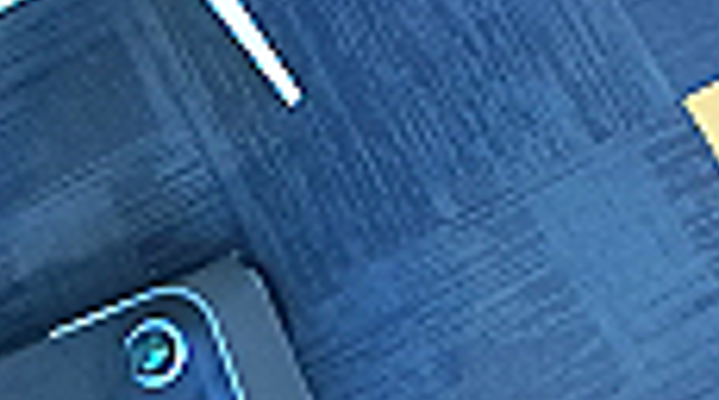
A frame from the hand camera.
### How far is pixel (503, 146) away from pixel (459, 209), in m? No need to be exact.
0.11 m or so.

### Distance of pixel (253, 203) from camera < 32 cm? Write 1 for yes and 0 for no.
0

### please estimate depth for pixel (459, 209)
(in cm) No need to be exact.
The depth is 74 cm.

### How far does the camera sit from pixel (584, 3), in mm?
It's roughly 752 mm from the lens.

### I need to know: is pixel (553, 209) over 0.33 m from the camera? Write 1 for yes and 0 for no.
1

